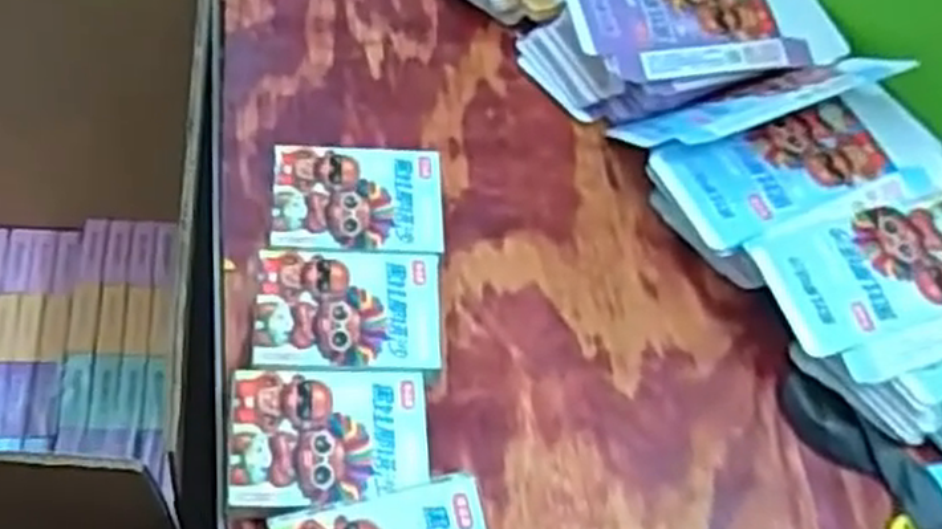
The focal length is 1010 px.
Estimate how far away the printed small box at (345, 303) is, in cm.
51.4
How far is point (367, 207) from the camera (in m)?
0.537
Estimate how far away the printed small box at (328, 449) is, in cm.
47.8
